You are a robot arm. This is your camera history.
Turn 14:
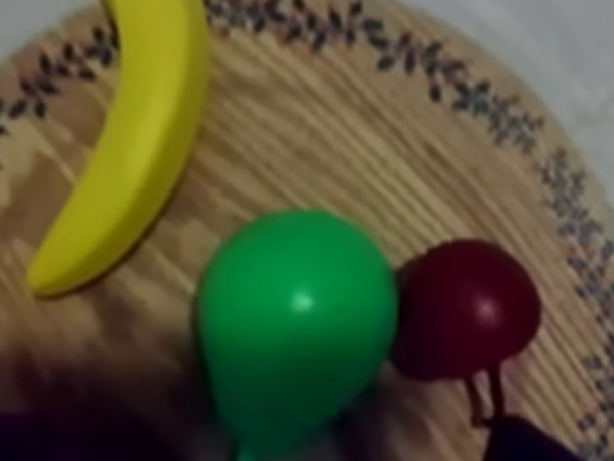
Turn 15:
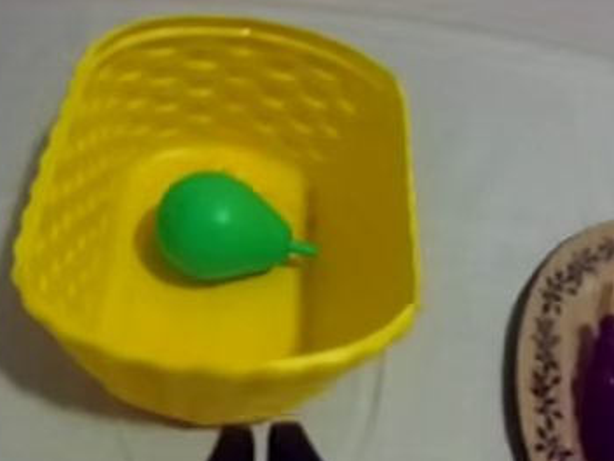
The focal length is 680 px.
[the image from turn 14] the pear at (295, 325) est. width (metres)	0.062
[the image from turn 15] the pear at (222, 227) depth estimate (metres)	0.392
